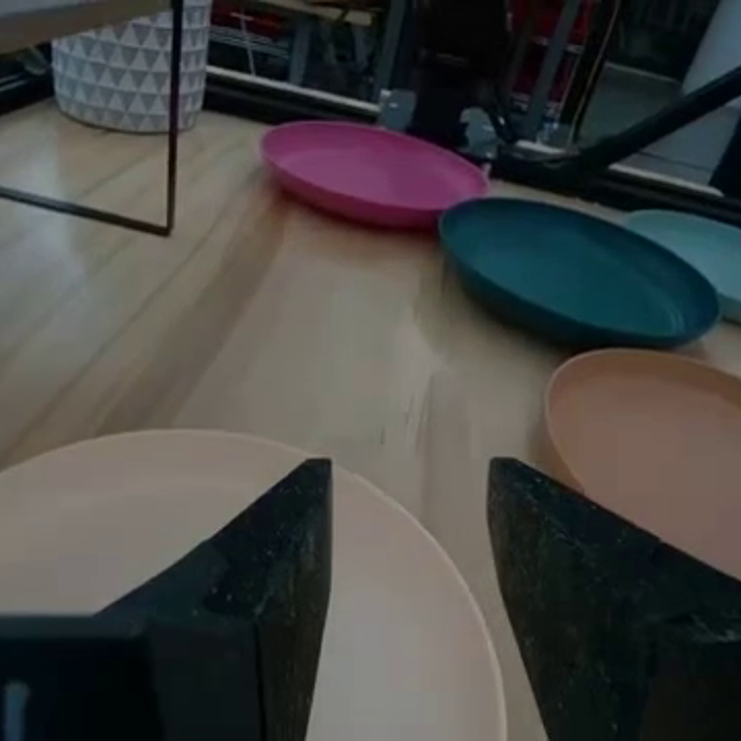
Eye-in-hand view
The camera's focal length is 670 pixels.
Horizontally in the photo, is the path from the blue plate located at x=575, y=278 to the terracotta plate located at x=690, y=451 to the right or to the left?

right

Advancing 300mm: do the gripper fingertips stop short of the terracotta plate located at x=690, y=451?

no

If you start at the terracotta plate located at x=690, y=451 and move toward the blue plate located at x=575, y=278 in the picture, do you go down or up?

up

